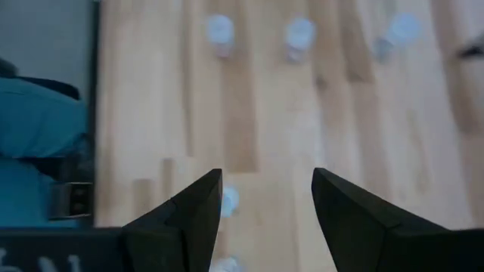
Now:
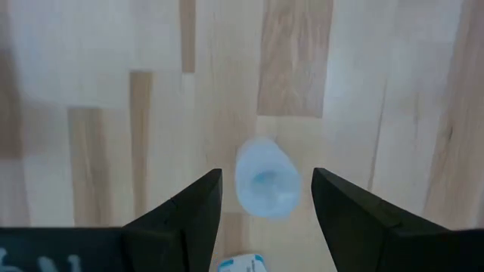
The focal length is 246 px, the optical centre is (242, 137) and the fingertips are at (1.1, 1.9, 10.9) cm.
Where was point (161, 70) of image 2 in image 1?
[177, 156]
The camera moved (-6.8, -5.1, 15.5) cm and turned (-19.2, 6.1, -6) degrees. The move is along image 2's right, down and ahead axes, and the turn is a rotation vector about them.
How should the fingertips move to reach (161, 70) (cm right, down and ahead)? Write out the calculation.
Same point in image 1: (177, 156)
Lens distortion: small
Corrected for the turn = (177, 156) rotated by (19.2, -6.1, 6) degrees = (148, 62)
Disparity in x = 148 − 161 = -13 px
Pixels from centre = 148 − 242 = -94 px
Depth = (focal length × move right − pixels from centre × move ahead) / disparity = (246 × (-6.8) − (-94) × 15.5) / (-13) = (-1672.8 − (-1457)) / (-13) = -215.8 / (-13) = 16.6 cm
Right of the camera = (x − centre x) × depth / focal length = (161 − 242) × 16.6 / 246 = -5.5 cm
Down from the camera = (y − centre y) × depth / focal length = (70 − 137) × 16.6 / 246 = -4.5 cm
From the fingertips = (right, down, depth) − fingertips = (-5.5, -4.5, 16.6) − (1.1, 1.9, 10.9) = (-6.6, -6.4, 5.7) cm
Between the fingers? no
